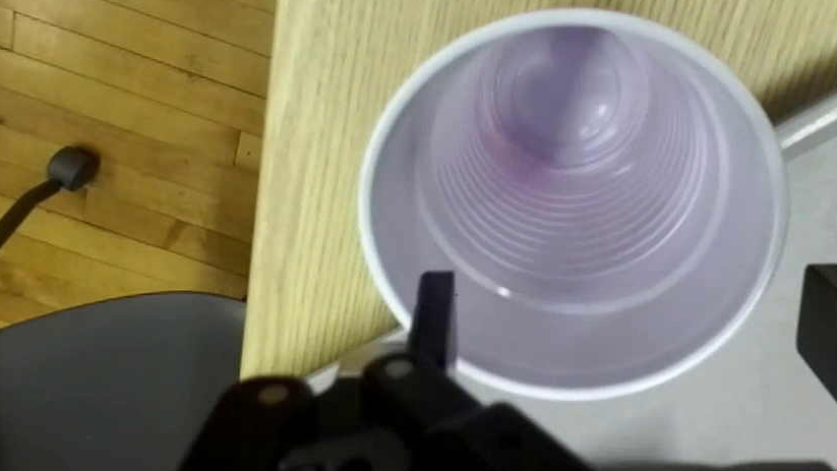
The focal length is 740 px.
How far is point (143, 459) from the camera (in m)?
0.746
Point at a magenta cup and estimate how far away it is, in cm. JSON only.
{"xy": [573, 177], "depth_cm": 26.3}
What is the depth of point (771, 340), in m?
0.298
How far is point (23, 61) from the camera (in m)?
1.058
